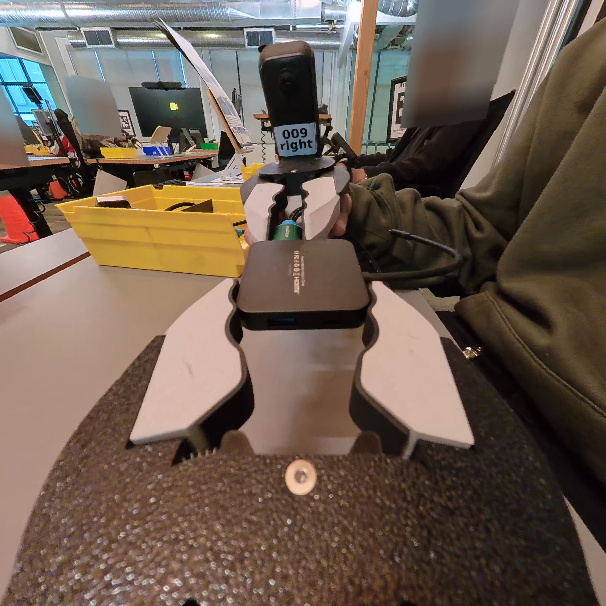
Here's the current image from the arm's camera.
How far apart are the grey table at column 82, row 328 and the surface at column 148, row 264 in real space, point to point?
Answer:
Just about 15.5 centimeters.
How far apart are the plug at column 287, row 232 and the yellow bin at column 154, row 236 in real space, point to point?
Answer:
Just about 31.1 centimeters.
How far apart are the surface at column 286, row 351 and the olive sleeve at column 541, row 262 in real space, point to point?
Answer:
Just about 26.9 centimeters.
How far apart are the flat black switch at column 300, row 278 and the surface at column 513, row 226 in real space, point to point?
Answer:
Just about 34.0 centimeters.
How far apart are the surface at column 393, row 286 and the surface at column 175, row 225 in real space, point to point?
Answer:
Just about 32.5 centimeters.
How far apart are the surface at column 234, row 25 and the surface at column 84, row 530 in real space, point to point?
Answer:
Just about 703.4 centimeters.
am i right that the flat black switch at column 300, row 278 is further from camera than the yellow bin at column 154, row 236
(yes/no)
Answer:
No
